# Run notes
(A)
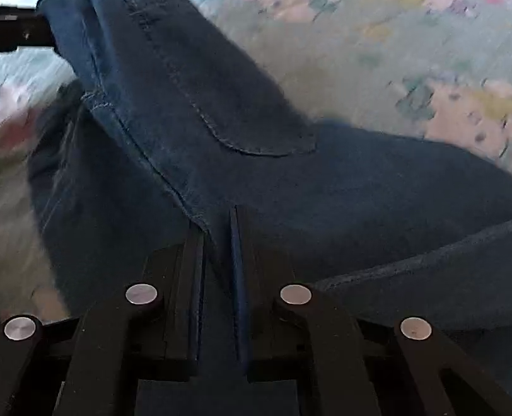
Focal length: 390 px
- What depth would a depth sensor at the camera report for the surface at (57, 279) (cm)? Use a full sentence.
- Looking through the camera, the surface at (57, 279) is about 17.6cm away.
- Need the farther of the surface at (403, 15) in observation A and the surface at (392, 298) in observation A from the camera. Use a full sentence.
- Measured from the camera, the farther of the surface at (403, 15) in observation A and the surface at (392, 298) in observation A is the surface at (403, 15) in observation A.
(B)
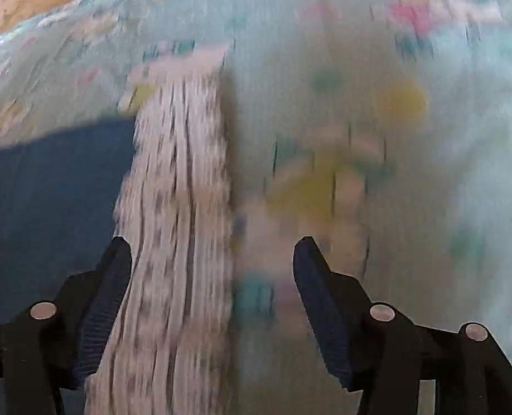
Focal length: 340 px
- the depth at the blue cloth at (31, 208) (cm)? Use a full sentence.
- The blue cloth at (31, 208) lies at roughly 20.9cm from the camera.
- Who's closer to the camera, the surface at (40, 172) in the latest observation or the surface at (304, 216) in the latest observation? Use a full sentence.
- From the camera's viewpoint, the closer of the surface at (40, 172) in the latest observation and the surface at (304, 216) in the latest observation is the surface at (304, 216) in the latest observation.
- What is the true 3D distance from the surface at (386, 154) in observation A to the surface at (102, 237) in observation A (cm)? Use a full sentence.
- A straight line from the surface at (386, 154) in observation A to the surface at (102, 237) in observation A would be 15.5cm long.
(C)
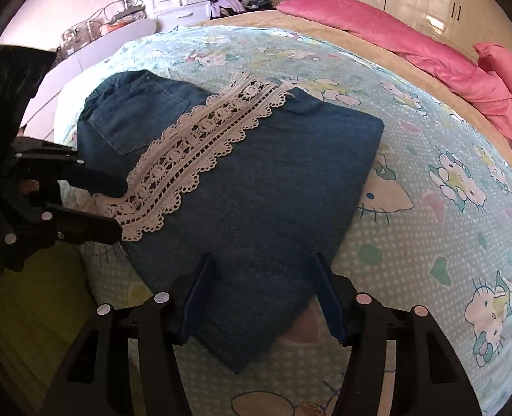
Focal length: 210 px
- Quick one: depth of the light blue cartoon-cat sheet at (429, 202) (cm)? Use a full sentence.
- Looking through the camera, the light blue cartoon-cat sheet at (429, 202) is about 13.8cm away.
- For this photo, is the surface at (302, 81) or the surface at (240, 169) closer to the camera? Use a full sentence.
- Between the surface at (302, 81) and the surface at (240, 169), the one more in the foreground is the surface at (240, 169).
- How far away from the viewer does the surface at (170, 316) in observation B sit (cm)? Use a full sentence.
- The depth at the surface at (170, 316) in observation B is 15.2cm.
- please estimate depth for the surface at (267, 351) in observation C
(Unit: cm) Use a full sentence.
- As far as I can tell, the surface at (267, 351) in observation C is 8.9cm from the camera.
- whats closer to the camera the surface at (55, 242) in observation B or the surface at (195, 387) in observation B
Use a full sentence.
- Of the surface at (55, 242) in observation B and the surface at (195, 387) in observation B, the shallower in depth is the surface at (195, 387) in observation B.
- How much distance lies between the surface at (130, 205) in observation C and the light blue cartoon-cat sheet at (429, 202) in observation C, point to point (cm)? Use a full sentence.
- Measured point to point, the surface at (130, 205) in observation C and the light blue cartoon-cat sheet at (429, 202) in observation C are 25.0cm apart.
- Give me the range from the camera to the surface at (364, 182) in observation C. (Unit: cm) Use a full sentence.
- The distance between the lens and the surface at (364, 182) in observation C is 14.6cm.
